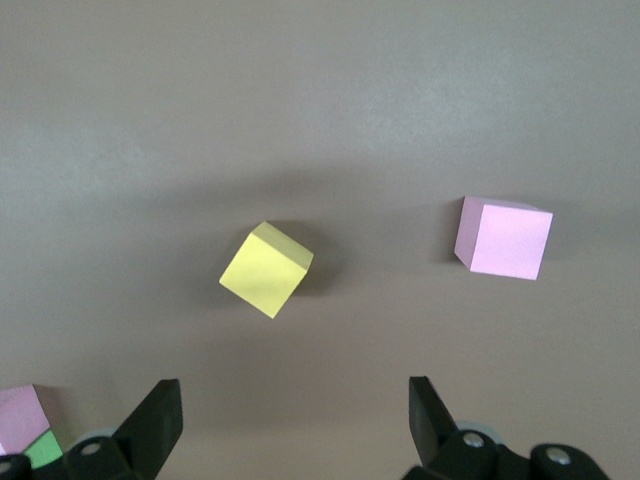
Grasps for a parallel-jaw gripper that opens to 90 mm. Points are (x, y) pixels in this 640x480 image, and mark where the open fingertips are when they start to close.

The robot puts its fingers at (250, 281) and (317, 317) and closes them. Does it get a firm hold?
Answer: No

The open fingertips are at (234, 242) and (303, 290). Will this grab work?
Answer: Yes

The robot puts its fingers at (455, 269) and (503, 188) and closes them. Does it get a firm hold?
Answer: Yes

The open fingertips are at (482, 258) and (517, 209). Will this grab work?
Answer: No

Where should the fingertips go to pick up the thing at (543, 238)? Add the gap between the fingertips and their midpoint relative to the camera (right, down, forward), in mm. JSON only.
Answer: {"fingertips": [[472, 273], [528, 194]], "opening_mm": 88, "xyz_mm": [166, -6, 360]}

